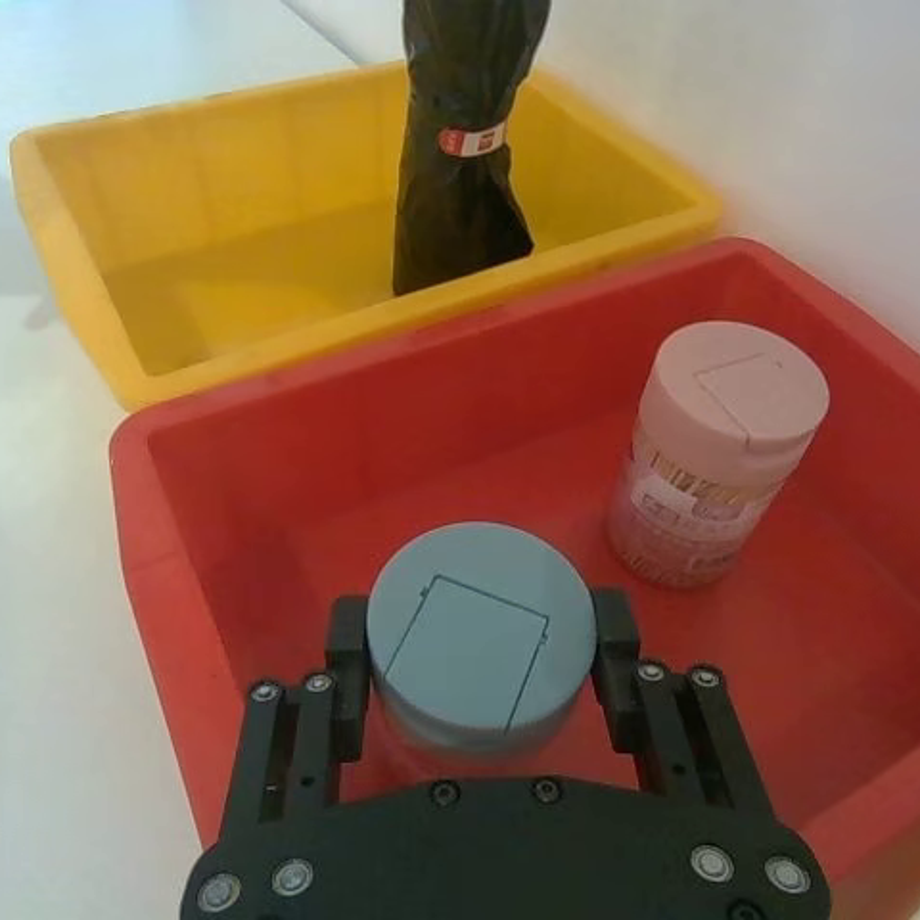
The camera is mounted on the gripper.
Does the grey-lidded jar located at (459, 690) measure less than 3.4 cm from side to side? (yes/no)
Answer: No
